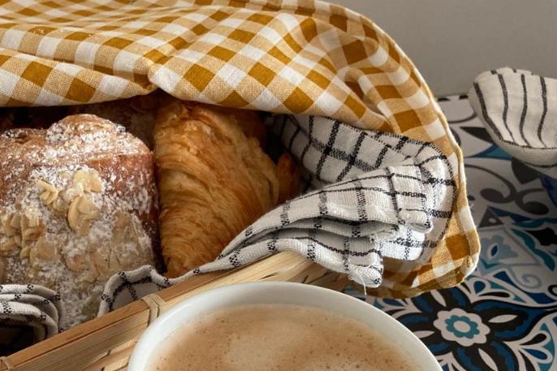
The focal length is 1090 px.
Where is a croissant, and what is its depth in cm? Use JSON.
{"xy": [207, 182], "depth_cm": 46.6}
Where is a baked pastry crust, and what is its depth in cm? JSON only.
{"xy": [64, 211], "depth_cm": 44.3}
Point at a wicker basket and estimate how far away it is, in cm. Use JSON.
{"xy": [93, 355], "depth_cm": 39.5}
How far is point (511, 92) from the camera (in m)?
0.55
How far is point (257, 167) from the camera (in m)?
0.49
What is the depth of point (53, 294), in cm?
43.7
